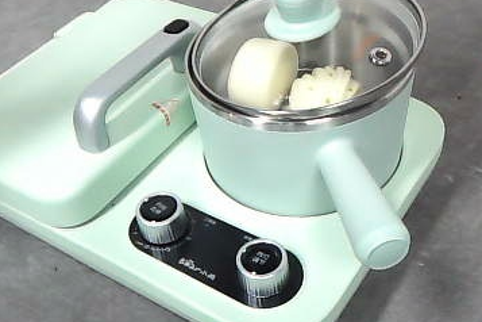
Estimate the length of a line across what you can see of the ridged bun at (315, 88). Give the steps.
Actual size ≈ 4.6 cm
Edges: (291, 91), (357, 83)
Size in pixels = √((357 - 291)² + (91 - 83)²) = 66 px
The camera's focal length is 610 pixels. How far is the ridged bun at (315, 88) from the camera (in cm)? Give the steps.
Depth = focal length × actual size / size in pixels = 610 × 4.6 / 66 = 42.5 cm
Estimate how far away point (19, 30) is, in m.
0.751
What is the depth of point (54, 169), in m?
0.437
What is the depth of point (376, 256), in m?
0.330
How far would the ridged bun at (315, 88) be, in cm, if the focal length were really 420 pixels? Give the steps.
Depth = focal length × actual size / size in pixels = 420 × 4.6 / 66 = 29.3 cm
